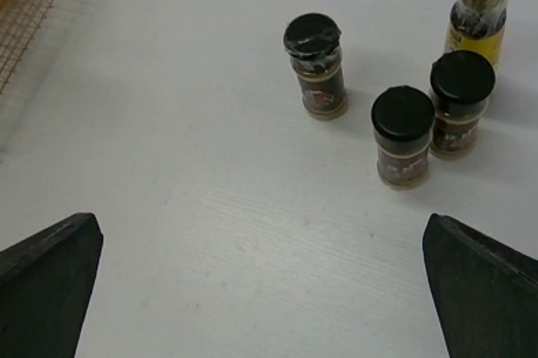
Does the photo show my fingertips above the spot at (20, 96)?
no
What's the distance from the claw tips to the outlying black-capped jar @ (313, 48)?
around 25.8 centimeters
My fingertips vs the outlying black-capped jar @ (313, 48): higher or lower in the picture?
lower
